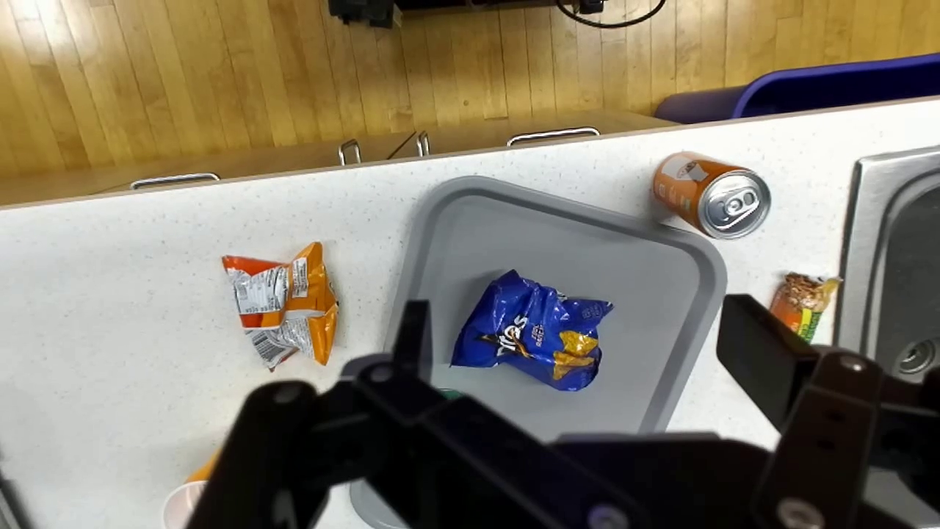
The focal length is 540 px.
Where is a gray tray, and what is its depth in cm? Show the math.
Position in the image: (494, 226)
Opposite edges: (401, 278), (696, 357)
Apparent size = √((696 − 401)² + (357 − 278)²) = 305 px
True size ≈ 30.6 cm
Depth = focal length × true size ÷ apparent size = 540 × 30.6 ÷ 305 = 54.2 cm
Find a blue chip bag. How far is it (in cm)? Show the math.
Position in the image: (530, 329)
Opposite edges: (471, 314), (597, 344)
Apparent size = √((597 − 471)² + (344 − 314)²) = 130 px
True size ≈ 11.8 cm
Depth = focal length × true size ÷ apparent size = 540 × 11.8 ÷ 130 = 49.0 cm
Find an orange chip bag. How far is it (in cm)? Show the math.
Position in the image: (288, 307)
Opposite edges: (241, 319), (333, 294)
Apparent size = √((333 − 241)² + (319 − 294)²) = 95 px
True size ≈ 8.6 cm
Depth = focal length × true size ÷ apparent size = 540 × 8.6 ÷ 95 = 48.9 cm
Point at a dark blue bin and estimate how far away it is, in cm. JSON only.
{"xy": [837, 85], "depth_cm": 99.4}
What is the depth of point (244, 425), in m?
0.100
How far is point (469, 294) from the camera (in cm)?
52.9
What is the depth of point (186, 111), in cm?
133.5
